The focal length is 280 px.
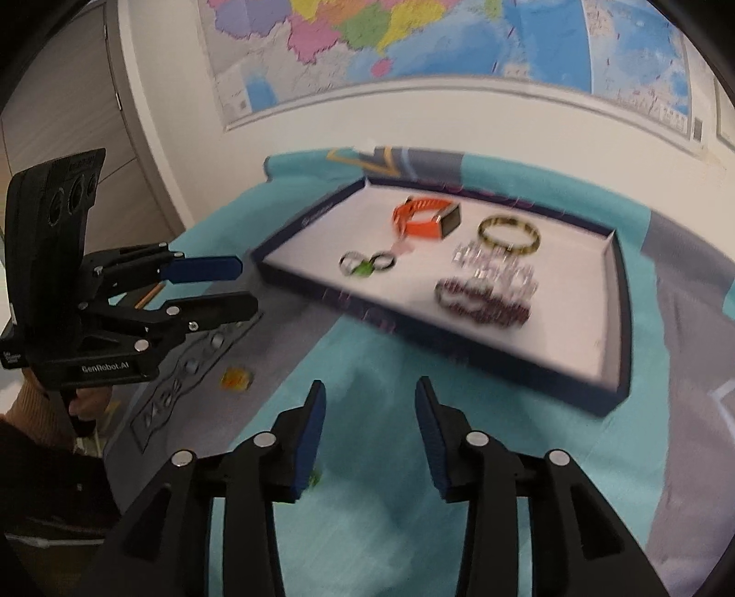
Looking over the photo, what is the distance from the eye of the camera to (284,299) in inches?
9.16

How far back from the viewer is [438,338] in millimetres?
155

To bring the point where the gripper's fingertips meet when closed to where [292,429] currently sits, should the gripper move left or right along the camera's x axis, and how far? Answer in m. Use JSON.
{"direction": "left", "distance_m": 0.026}

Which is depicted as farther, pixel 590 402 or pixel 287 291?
pixel 287 291

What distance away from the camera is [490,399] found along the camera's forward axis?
14.2cm

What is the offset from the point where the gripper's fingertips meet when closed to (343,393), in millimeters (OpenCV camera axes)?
(-16, 9, 34)

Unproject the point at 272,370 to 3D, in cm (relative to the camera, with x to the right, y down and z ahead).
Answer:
(-6.7, 3.6, 18.4)

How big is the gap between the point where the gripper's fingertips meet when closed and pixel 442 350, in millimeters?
55

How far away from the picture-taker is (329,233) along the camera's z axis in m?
0.289

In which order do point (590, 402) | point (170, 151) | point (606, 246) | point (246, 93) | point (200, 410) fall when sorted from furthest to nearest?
point (170, 151) → point (246, 93) → point (606, 246) → point (200, 410) → point (590, 402)

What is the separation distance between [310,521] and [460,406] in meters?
0.101

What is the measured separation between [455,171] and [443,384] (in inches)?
11.41

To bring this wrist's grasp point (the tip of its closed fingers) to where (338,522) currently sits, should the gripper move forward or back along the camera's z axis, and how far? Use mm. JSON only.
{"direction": "back", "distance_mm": 18}

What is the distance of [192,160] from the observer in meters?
0.775

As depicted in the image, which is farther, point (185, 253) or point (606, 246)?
point (185, 253)

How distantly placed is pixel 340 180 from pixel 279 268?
0.296 metres

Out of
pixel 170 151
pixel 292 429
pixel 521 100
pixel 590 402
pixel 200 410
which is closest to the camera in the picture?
pixel 292 429

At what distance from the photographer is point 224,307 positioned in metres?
0.139

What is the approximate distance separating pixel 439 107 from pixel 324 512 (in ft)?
1.397

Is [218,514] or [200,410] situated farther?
[200,410]

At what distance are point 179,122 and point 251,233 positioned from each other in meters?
0.852

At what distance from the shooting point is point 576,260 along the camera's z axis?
0.663 ft

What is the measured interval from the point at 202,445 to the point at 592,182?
0.453 m

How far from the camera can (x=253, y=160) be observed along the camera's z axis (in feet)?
1.913

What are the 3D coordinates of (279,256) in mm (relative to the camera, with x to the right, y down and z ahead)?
(-86, -59, 257)

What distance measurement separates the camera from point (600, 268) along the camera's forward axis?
190 mm

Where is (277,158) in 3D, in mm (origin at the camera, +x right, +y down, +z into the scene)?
(-193, -335, 500)
